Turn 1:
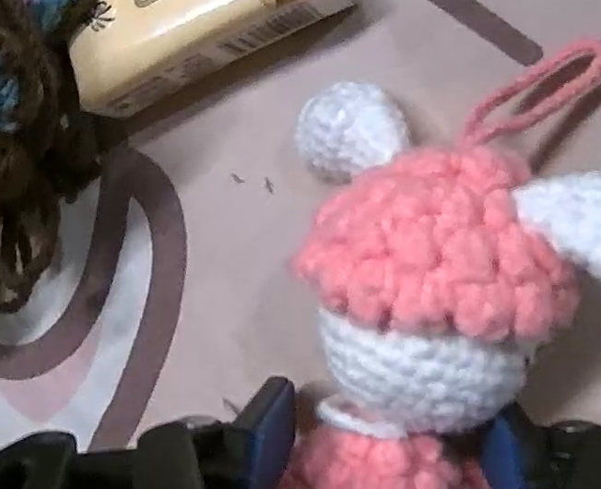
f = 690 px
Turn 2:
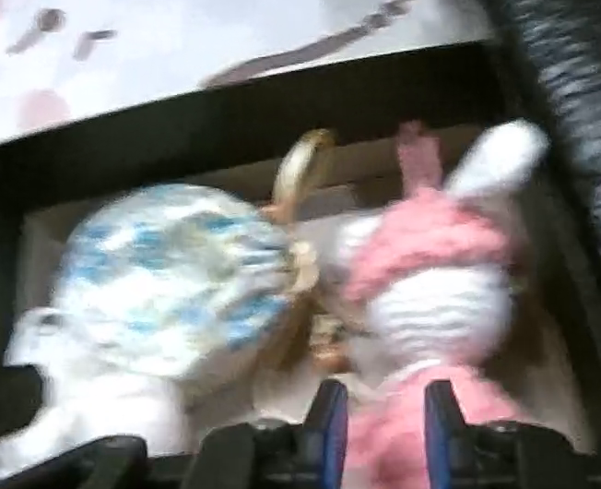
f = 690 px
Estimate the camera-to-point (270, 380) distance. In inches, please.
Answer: 9.7
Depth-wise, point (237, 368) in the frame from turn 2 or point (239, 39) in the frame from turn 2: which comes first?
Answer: point (237, 368) in the frame from turn 2
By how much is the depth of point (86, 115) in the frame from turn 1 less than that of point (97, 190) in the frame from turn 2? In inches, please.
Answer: 3.3
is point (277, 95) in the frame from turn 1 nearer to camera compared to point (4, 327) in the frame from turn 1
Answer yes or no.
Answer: Yes
